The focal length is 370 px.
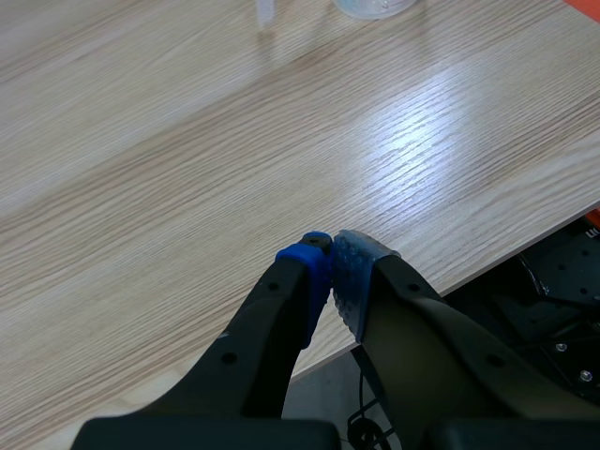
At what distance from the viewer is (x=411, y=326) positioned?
0.080 metres

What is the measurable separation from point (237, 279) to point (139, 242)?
7.5cm

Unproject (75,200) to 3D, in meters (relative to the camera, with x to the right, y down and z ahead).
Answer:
(-0.164, -0.023, 0.263)

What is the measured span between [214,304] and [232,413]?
161 millimetres

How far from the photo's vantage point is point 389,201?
21.2cm

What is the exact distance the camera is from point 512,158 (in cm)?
20.8

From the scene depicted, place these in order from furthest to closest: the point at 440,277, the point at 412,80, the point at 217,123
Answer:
1. the point at 217,123
2. the point at 412,80
3. the point at 440,277

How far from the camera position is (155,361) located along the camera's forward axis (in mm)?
202

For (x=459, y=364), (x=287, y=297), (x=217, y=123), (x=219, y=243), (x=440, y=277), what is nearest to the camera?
(x=459, y=364)

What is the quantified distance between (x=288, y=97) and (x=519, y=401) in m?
0.243

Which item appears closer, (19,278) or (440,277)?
(440,277)

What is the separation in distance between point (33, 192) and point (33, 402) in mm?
152

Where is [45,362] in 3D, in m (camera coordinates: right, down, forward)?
(-0.152, 0.077, 0.215)

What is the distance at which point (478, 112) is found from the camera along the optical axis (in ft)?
0.736

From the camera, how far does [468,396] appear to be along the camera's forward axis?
0.203 feet

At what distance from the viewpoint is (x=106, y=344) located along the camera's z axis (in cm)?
21.2

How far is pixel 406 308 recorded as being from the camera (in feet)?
0.267

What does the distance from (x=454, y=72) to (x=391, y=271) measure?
0.663ft

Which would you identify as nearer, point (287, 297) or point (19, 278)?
point (287, 297)

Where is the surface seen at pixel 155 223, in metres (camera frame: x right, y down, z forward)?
(-0.097, -0.006, 0.240)

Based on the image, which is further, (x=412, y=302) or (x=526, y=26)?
(x=526, y=26)

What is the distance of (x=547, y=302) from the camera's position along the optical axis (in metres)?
0.365

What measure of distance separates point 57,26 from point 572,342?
1.930 ft
